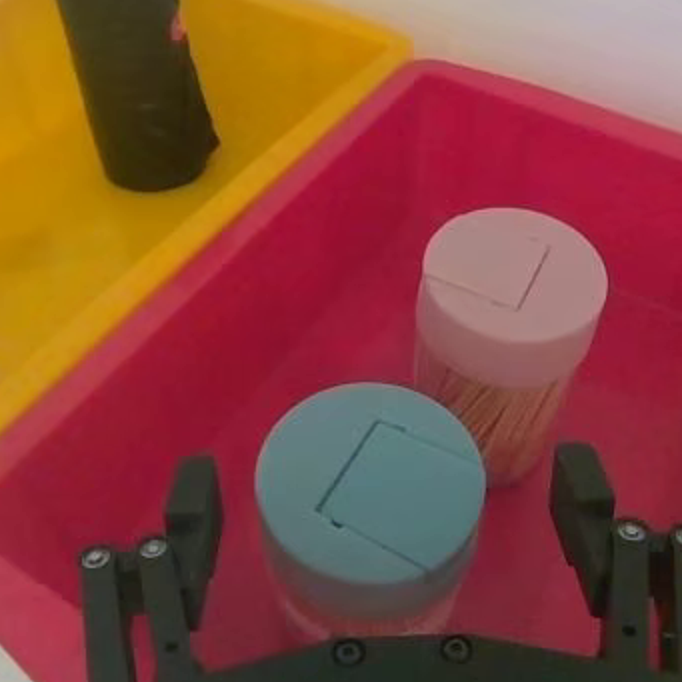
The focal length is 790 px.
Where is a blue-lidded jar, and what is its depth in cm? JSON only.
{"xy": [371, 473], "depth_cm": 16.7}
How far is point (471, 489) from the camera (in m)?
0.164
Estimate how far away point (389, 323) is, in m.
0.304
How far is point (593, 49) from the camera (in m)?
0.315
